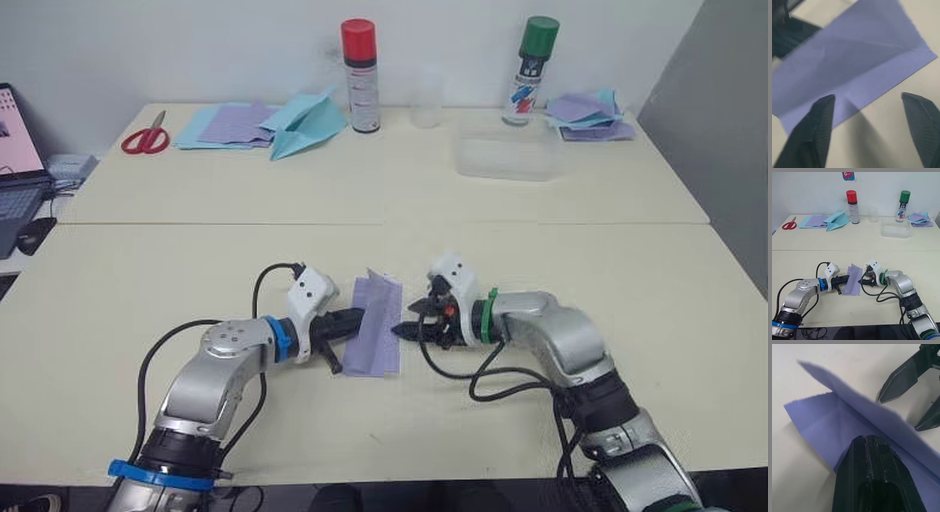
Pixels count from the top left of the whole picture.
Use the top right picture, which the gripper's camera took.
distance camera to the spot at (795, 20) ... 4.7 inches.
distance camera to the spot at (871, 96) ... 4.5 inches.
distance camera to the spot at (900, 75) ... 4.4 inches.
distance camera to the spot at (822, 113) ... 2.8 inches.
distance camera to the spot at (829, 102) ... 3.5 inches.
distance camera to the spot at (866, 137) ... 4.0 inches.
